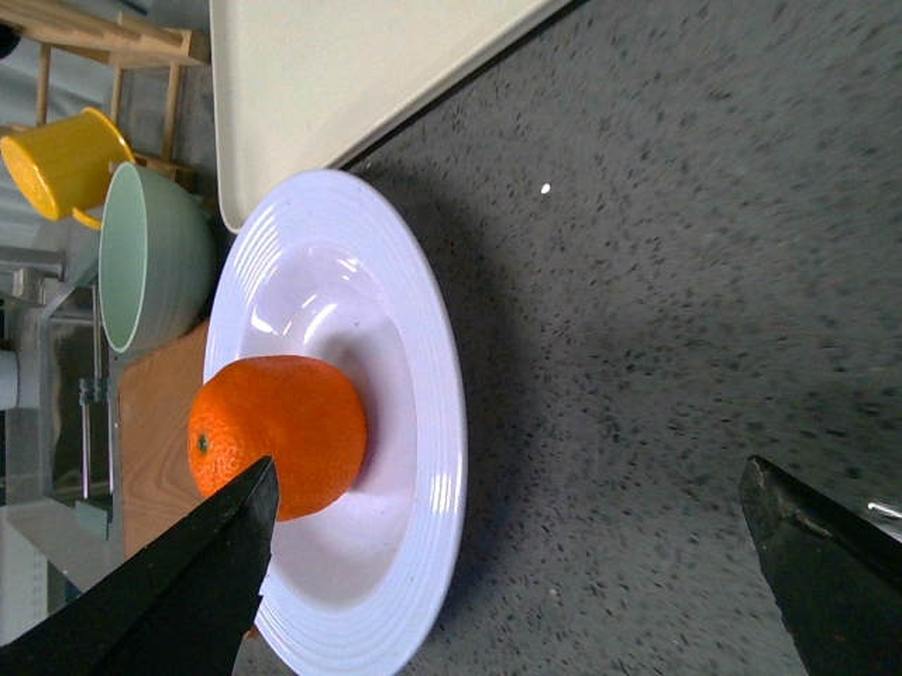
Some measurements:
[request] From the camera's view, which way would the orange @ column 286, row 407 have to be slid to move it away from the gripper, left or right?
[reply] left
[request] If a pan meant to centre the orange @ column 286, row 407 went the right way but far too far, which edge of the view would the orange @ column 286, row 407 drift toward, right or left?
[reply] right
